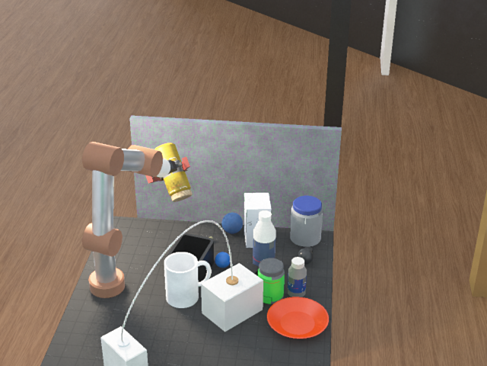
The scene depth at the plate @ (297, 317) is 1.9 m.
Measured point to point, the plate @ (297, 317) and the bottle @ (297, 278) are 0.1 m apart.
The depth of the bottle @ (297, 278) is 1.9 m.
distance from the jar @ (176, 178) to pixel (369, 9) is roughly 3.4 m
From where the picture was taken, pixel (184, 238) is about 2.1 m away.
Straight-line distance, pixel (198, 291) to pixel (281, 171): 0.7 m.
